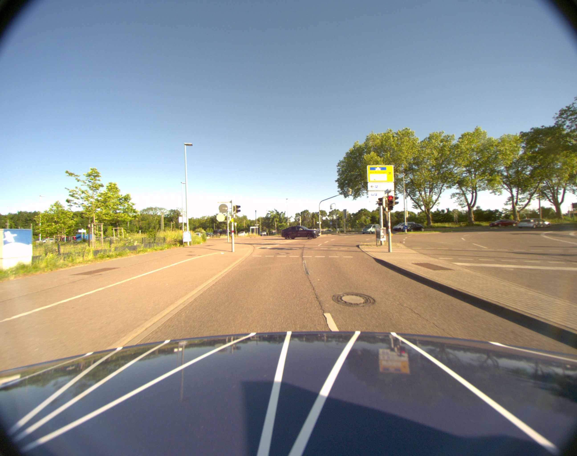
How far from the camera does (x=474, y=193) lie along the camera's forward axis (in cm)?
4839

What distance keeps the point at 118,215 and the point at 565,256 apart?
31.6 m

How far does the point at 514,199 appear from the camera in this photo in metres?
48.7

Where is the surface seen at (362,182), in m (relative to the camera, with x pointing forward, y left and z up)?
(44.65, -16.08, 10.54)

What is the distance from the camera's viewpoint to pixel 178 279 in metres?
6.68

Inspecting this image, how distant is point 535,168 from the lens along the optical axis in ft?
165

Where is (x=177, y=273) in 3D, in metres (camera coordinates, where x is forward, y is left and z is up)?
(7.45, 4.11, -1.59)

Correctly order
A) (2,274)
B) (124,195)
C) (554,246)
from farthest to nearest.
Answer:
(124,195) > (554,246) > (2,274)

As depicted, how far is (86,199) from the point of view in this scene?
13.0m

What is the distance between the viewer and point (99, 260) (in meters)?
9.42

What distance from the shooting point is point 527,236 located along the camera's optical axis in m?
19.2

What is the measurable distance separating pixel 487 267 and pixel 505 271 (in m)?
0.48

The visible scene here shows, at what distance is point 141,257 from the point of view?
11253 millimetres

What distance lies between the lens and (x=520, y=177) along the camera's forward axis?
4512cm

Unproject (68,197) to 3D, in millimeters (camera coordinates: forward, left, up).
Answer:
(11998, 13097, 1929)

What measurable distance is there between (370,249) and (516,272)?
714cm

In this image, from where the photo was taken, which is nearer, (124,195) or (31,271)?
(31,271)

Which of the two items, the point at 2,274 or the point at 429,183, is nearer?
the point at 2,274

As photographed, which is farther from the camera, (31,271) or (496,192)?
(496,192)

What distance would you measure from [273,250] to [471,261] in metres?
10.9

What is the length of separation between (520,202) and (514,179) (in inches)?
298

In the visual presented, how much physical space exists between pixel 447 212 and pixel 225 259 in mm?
68651

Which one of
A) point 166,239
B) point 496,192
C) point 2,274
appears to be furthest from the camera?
point 496,192
